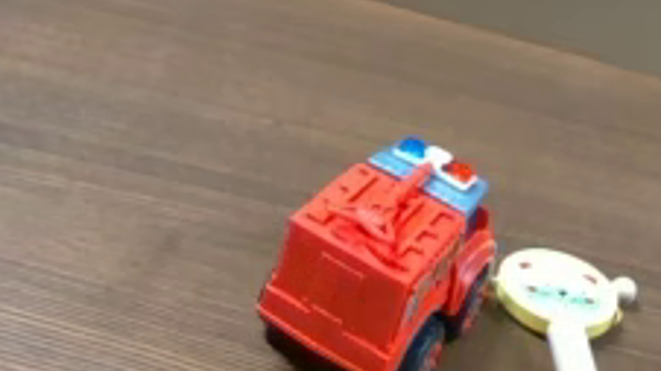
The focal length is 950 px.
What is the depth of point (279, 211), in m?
0.411
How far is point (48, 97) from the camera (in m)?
0.444
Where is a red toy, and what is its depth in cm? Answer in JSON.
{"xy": [387, 252], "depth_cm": 29.8}
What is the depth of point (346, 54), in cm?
55.3
